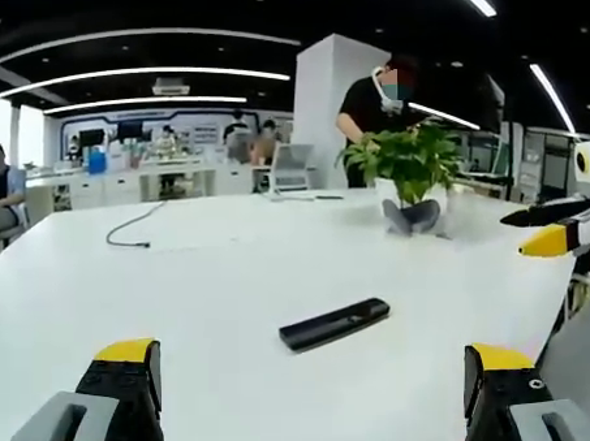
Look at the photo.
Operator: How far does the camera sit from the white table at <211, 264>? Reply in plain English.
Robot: Maybe 49.7 cm.
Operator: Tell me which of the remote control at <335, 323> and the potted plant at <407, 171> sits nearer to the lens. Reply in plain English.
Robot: It looks like the remote control is nearer.
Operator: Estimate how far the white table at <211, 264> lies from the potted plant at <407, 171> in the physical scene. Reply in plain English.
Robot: The distance is about 56.7 cm.
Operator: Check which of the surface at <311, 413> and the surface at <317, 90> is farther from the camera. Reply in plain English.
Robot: The surface at <317, 90>, by depth.
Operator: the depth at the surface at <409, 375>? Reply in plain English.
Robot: Roughly 23.4 cm from the viewpoint.
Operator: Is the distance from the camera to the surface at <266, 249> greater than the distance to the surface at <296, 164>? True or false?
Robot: false
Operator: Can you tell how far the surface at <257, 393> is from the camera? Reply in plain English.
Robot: Its depth is about 22.0 cm.
